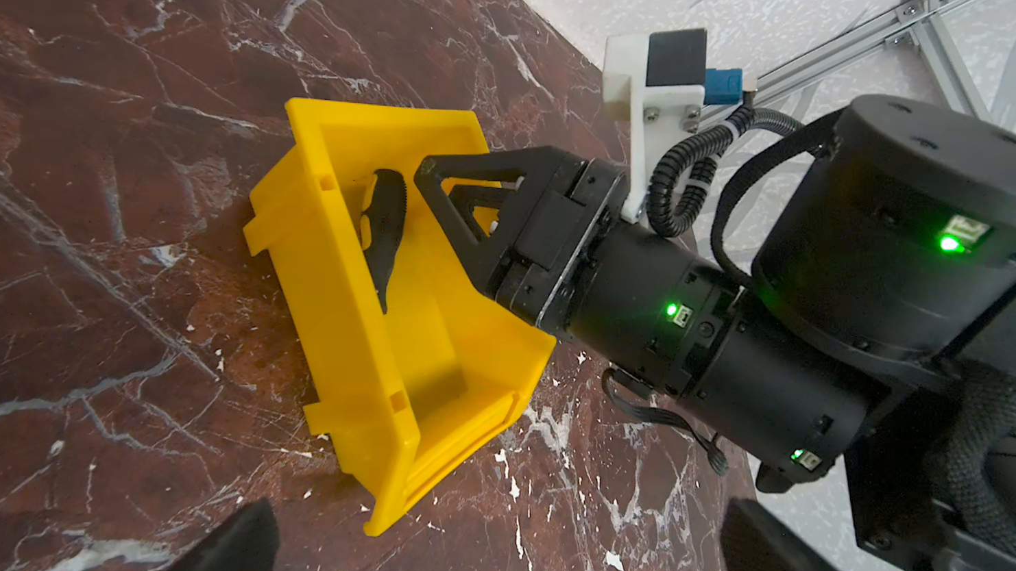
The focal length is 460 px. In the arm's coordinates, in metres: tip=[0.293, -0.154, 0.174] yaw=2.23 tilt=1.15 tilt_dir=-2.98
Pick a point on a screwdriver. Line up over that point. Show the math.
Screwdriver: pixel (384, 220)
Going straight down, the gripper lands at: (207, 524)
Error right in the picture ≈ 0.045 m
Error up in the picture ≈ 0.143 m
Picture right, in the arm's axes = (cos(yaw), sin(yaw)) = (cos(2.23), sin(2.23)) = (-0.612, 0.790)
Picture up, in the arm's axes = (-sin(yaw), cos(yaw)) = (-0.790, -0.612)
Move = error right × picture right + error up × picture up = 0.045 × (-0.612, 0.790) + 0.143 × (-0.790, -0.612) = (-0.141, -0.052) m
New position = tip + move = (0.293, -0.154) + (-0.141, -0.052) = (0.152, -0.206) m
Distance to move = √((-0.141)² + (-0.052)²) = 0.150 m
Lined up to begin with (within 0.02 m)? 0.150 ≥ 0.02, so no
